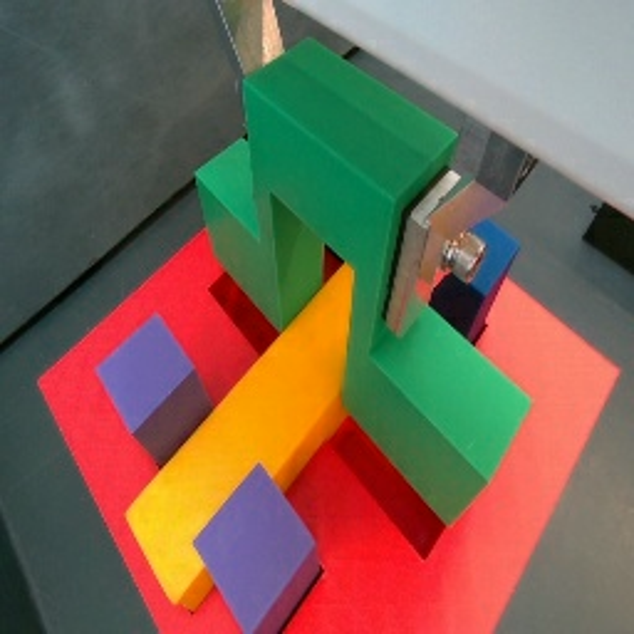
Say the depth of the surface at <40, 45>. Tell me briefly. About 28.6 centimeters from the camera.
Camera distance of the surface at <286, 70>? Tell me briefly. 13.0 centimeters.
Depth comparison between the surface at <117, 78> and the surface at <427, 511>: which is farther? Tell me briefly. Looks like the surface at <117, 78>.
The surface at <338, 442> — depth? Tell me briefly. Maybe 20.4 centimeters.
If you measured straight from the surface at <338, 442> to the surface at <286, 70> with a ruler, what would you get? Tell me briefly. About 13.5 centimeters.
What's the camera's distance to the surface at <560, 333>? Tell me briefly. Looks like 21.7 centimeters.
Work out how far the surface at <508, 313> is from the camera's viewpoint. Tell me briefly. The camera is 22.4 centimeters from the surface at <508, 313>.
